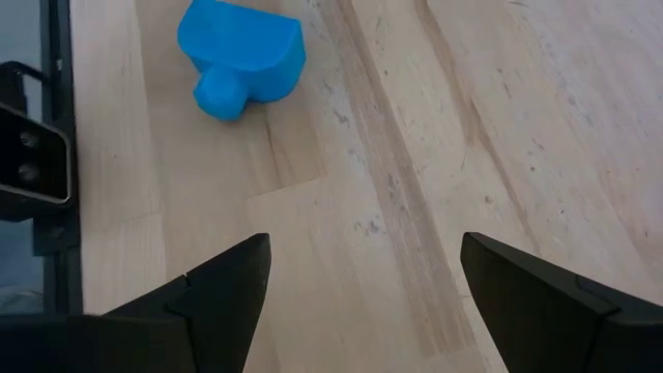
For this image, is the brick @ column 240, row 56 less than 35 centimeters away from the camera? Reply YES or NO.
YES
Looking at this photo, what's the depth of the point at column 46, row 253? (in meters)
around 0.178 meters
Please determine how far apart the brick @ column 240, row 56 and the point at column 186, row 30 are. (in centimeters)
around 3.5 centimeters
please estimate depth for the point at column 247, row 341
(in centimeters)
around 8.6 centimeters
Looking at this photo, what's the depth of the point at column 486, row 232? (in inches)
around 6.8 inches
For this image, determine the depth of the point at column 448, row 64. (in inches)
around 8.1 inches
